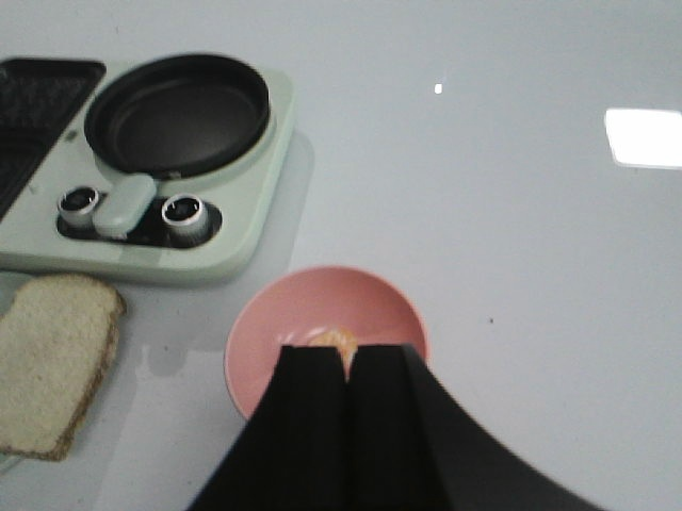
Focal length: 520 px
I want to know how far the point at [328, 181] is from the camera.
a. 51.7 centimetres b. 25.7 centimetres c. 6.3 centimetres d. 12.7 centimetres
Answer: a. 51.7 centimetres
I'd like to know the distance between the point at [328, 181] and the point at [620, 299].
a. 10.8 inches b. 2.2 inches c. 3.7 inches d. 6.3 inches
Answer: a. 10.8 inches
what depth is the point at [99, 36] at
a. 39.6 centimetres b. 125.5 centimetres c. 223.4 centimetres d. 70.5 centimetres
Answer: d. 70.5 centimetres
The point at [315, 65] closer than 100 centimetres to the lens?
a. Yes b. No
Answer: a. Yes
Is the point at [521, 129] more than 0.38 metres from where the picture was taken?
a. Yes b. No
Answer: a. Yes
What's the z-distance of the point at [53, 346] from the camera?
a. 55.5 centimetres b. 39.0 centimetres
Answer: b. 39.0 centimetres
